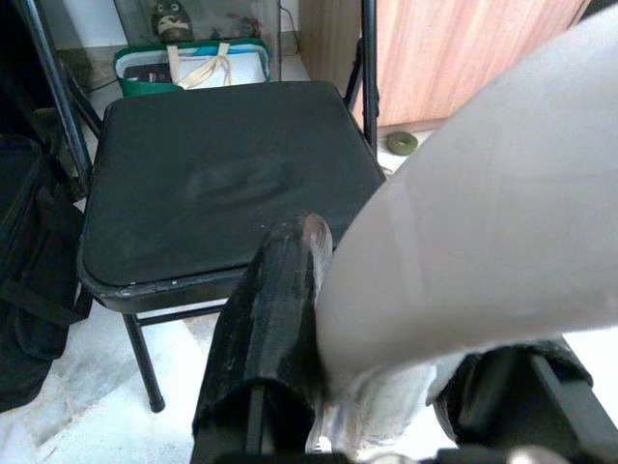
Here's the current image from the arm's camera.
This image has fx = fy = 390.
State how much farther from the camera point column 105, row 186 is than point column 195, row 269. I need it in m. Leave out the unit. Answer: 0.071
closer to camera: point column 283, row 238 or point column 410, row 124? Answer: point column 283, row 238
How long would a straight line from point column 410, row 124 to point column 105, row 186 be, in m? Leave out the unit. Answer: 0.881
